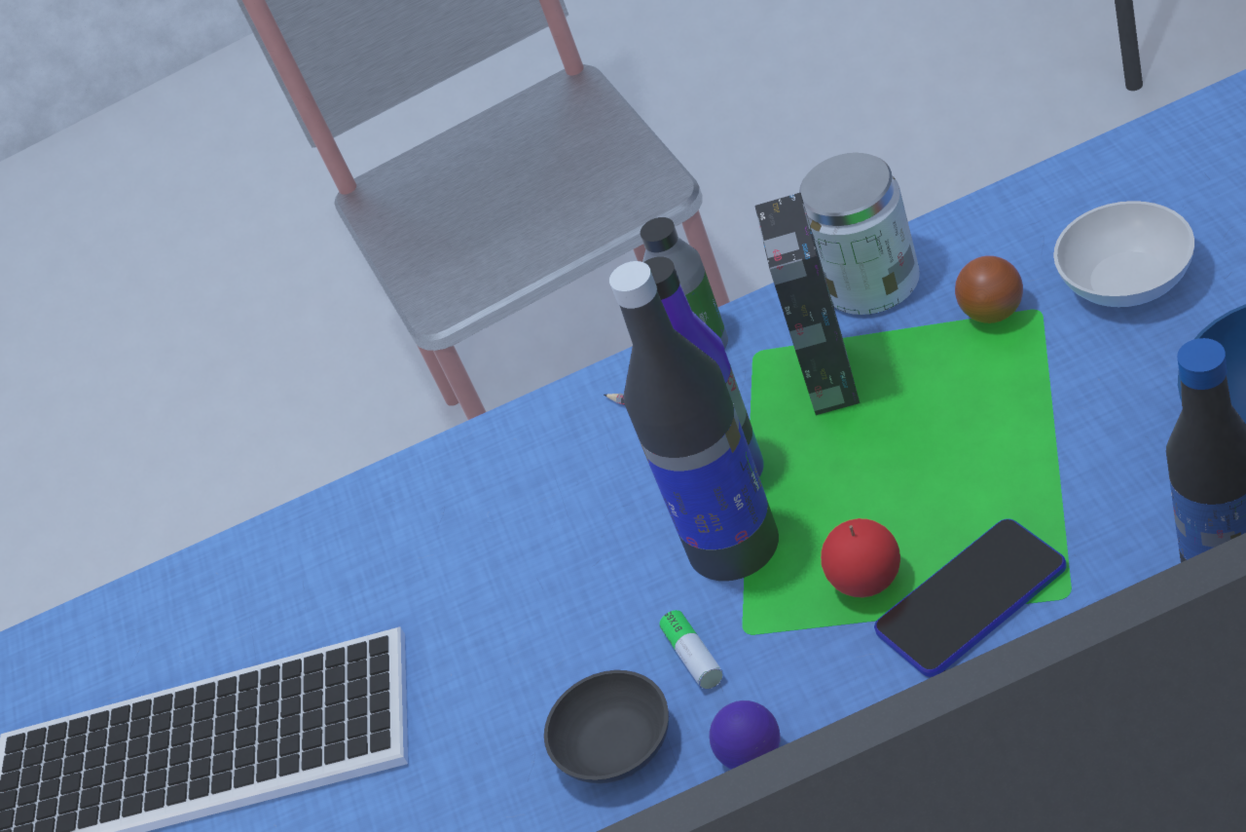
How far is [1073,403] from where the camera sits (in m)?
1.586

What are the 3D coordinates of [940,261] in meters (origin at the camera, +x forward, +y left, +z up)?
(1.741, -0.281, 0.137)

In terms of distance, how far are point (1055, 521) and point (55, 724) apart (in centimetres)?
83.4

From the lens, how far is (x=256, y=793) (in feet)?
5.037

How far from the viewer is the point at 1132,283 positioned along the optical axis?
165.1cm

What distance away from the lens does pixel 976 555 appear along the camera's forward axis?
1498 mm

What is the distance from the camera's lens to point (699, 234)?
2.684 metres

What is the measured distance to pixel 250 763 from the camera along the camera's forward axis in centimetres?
155.3

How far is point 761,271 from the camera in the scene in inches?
125.95

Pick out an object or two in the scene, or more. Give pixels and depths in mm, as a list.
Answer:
- box (806, 303): 1566 mm
- phone (970, 596): 1474 mm

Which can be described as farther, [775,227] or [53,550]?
[53,550]

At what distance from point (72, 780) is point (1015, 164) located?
2.064 meters

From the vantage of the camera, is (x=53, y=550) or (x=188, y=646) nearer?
(x=188, y=646)

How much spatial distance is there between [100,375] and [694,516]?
87.98 inches

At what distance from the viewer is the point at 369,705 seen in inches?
61.48

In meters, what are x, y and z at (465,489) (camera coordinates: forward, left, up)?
(1.716, 0.137, -0.064)

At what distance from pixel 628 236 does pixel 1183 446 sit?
1386 mm
